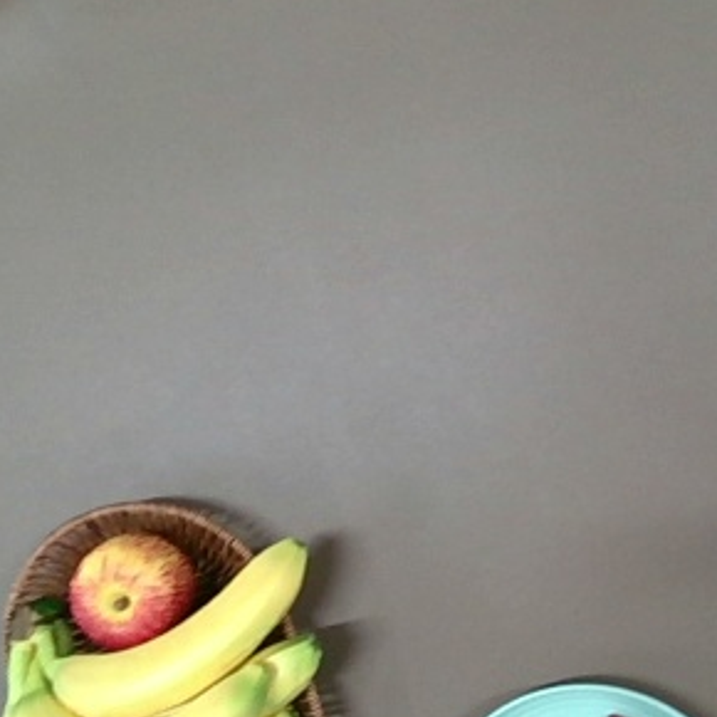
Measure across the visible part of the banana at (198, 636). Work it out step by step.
True span ≈ 15.6 cm
Opposite edges: (63, 699), (297, 591)
Span in the image = √((297 - 63)² + (699 - 591)²) = 258 px
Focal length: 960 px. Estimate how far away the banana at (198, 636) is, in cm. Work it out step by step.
Distance = focal length × true span / span in the image = 960 × 15.6 / 258 = 58.0 cm
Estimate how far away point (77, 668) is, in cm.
58.3
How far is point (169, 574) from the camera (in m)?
0.598
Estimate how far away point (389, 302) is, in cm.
61.8
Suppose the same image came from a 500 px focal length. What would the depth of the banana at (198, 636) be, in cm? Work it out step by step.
Distance = focal length × true span / span in the image = 500 × 15.6 / 258 = 30.2 cm
